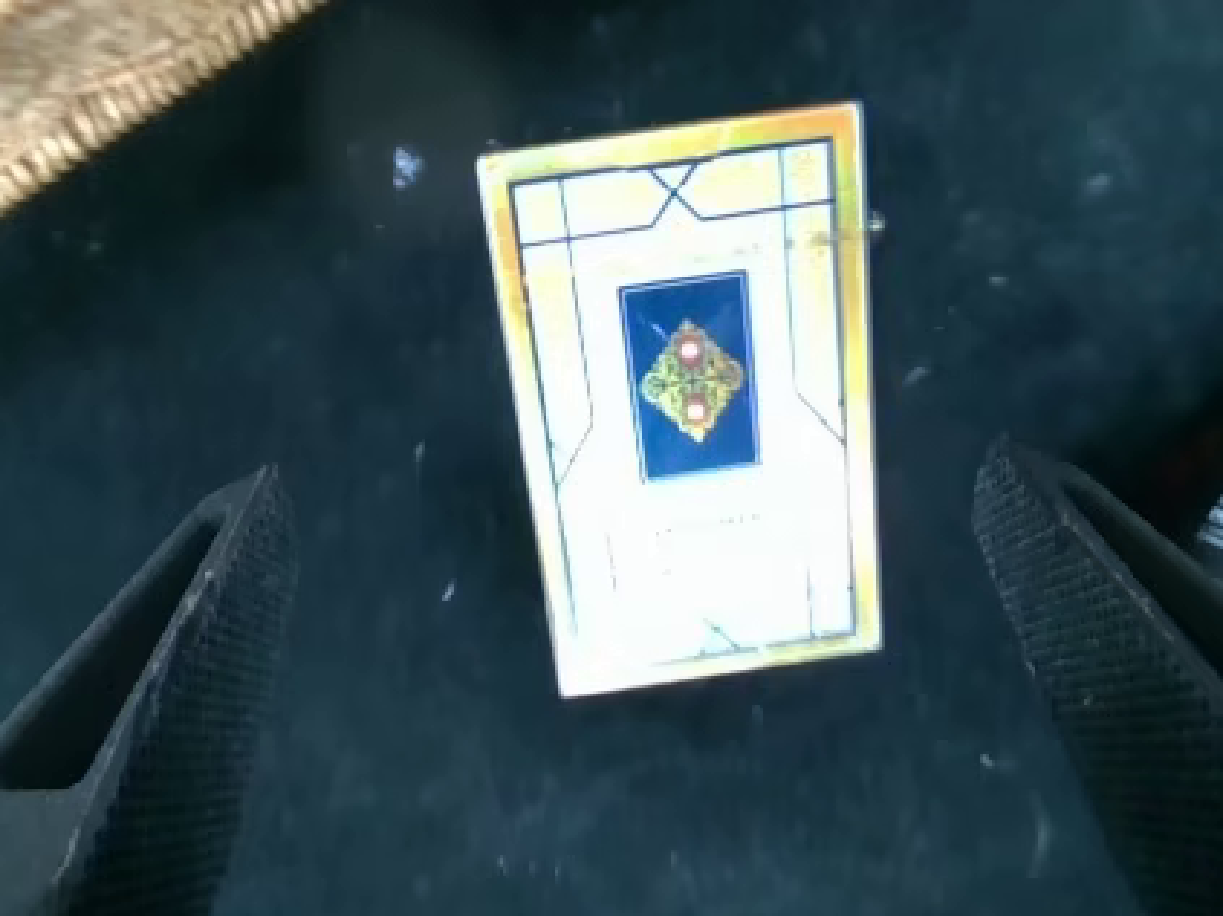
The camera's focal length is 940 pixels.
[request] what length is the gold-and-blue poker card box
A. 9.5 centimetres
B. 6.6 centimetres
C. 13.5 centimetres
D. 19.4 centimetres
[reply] A
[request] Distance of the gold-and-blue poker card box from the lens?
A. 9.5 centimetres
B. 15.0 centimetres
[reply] B
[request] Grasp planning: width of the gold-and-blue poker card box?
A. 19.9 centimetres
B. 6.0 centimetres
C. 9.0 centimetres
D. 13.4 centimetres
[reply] B
